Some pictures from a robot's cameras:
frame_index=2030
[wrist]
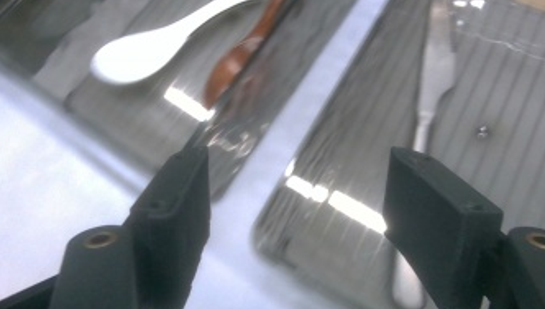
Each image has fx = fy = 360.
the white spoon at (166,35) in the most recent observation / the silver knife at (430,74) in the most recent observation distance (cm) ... 19
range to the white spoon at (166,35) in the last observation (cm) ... 26
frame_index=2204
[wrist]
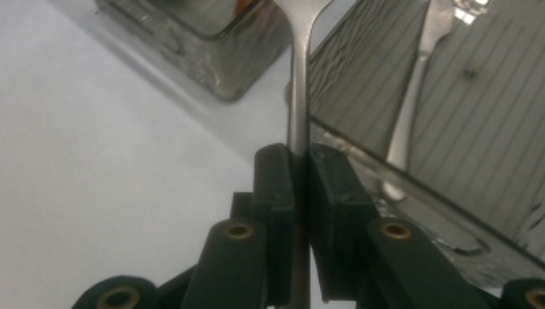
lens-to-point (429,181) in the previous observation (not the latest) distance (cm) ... 8
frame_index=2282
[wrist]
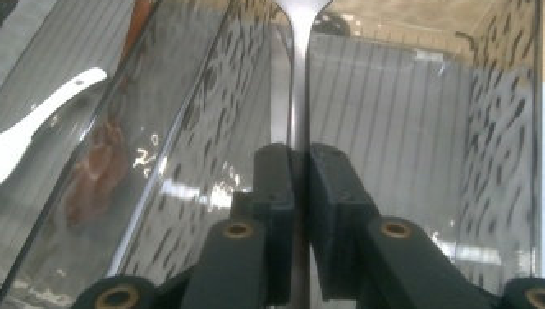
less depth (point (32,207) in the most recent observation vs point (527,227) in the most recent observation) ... point (527,227) in the most recent observation
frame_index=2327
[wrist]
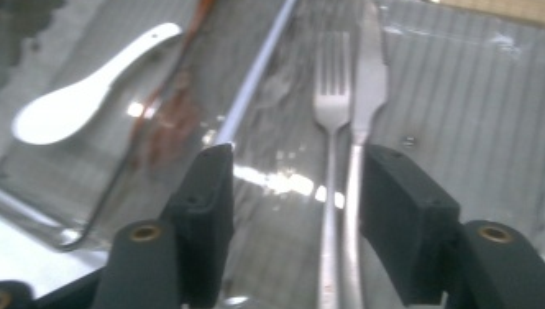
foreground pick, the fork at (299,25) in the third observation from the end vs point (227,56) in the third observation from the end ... fork at (299,25) in the third observation from the end
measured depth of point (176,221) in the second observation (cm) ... 23
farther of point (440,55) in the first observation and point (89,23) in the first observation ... point (89,23) in the first observation
